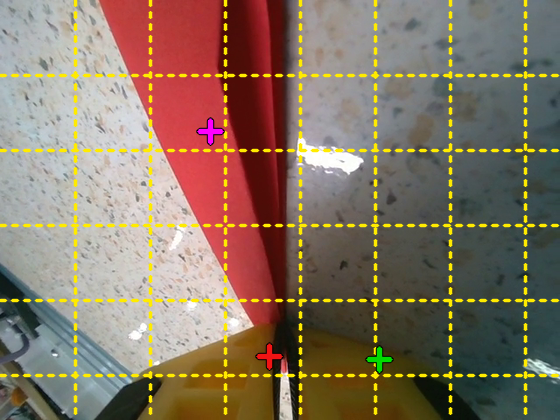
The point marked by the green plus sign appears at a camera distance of 2.7 inches.
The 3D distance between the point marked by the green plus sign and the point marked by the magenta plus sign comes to 2.2 inches.
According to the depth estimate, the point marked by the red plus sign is 2.8 inches from the camera.
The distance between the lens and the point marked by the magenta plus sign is 2.7 inches.
